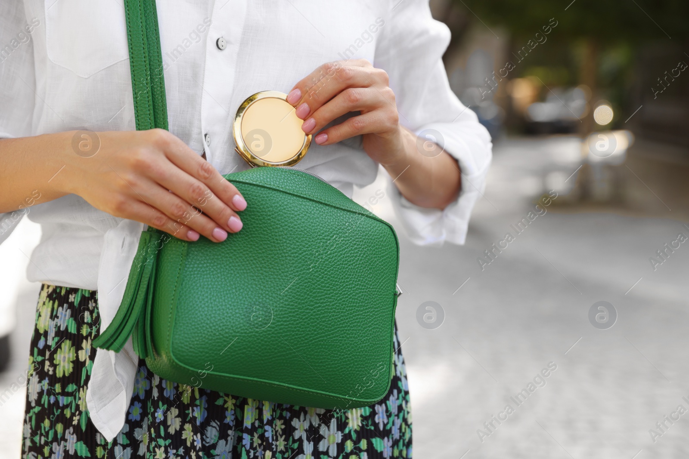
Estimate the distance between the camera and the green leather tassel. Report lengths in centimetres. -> 71.2 centimetres
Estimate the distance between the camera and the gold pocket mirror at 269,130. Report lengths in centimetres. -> 77.4 centimetres
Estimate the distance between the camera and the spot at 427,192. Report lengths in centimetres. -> 97.1 centimetres
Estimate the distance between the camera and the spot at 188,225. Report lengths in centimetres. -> 70.3 centimetres
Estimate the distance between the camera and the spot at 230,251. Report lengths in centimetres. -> 71.4 centimetres
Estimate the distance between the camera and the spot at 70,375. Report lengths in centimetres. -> 80.3 centimetres
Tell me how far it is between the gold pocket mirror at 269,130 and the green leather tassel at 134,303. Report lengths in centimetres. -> 19.1 centimetres
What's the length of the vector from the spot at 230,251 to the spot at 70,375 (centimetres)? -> 21.5 centimetres
